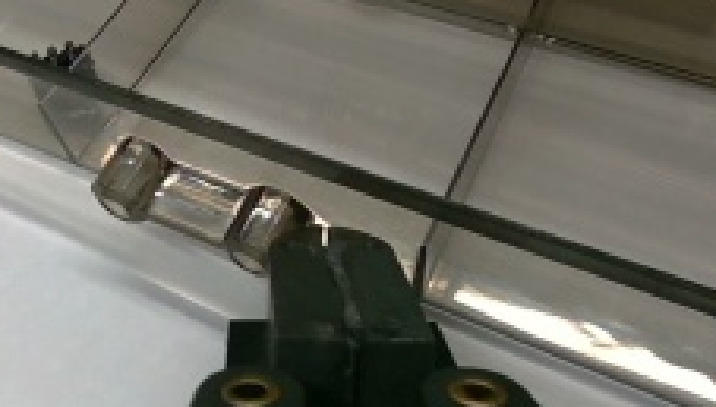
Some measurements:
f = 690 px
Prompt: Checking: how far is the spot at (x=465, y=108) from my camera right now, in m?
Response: 0.141

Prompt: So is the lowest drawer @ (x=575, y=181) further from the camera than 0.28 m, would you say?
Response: no

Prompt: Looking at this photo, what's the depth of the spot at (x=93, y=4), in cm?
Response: 16.0

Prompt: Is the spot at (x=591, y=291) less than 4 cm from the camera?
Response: no

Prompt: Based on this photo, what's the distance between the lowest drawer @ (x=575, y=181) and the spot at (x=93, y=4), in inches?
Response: 4.5

